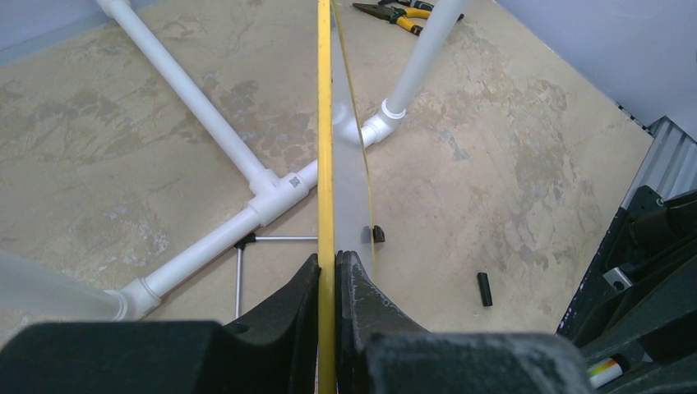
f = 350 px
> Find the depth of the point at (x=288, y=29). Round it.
Somewhere near 53 cm.
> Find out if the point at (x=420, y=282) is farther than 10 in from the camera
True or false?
True
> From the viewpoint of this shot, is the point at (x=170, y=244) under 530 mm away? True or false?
True
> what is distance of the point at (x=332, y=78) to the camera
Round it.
Looks like 17 cm.
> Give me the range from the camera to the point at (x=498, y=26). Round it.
About 66 cm from the camera.
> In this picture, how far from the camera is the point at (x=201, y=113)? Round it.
The depth is 42 cm.
